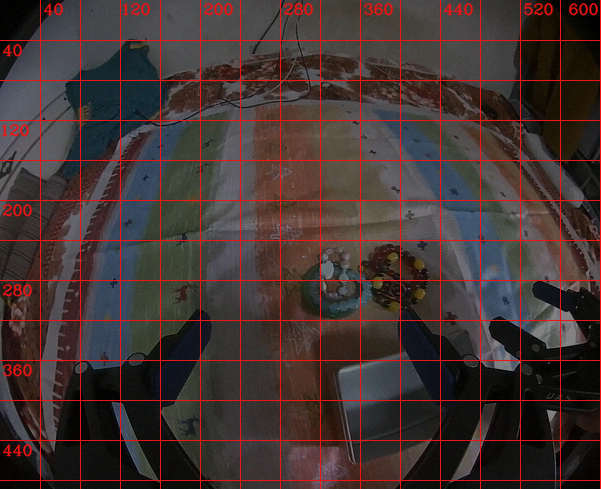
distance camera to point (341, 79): 61.9cm
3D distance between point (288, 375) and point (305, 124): 47.9cm
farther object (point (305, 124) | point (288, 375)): point (305, 124)
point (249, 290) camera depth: 26.3cm
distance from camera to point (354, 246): 30.5cm
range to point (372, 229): 32.0cm
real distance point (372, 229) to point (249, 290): 18.7cm
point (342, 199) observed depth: 34.9cm
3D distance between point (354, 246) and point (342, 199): 8.6cm
